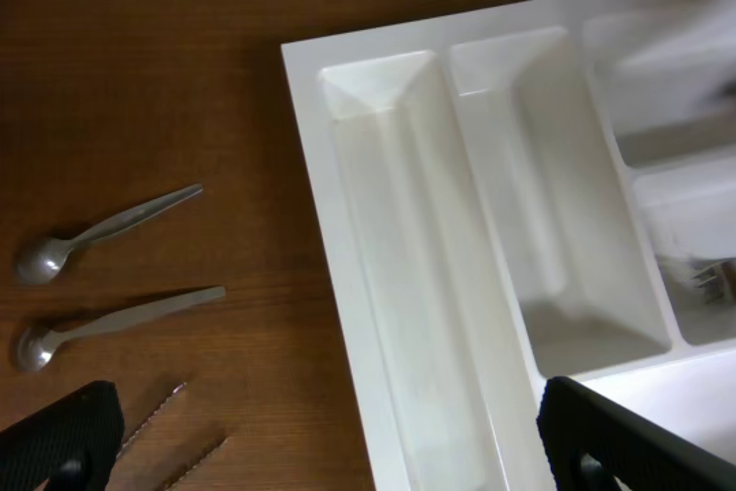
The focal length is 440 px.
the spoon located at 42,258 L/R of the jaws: left
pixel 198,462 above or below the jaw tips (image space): below
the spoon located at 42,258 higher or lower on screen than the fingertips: higher
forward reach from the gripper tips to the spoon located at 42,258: 17.2 cm
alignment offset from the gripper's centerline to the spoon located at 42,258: left by 18.2 cm, down by 5.5 cm
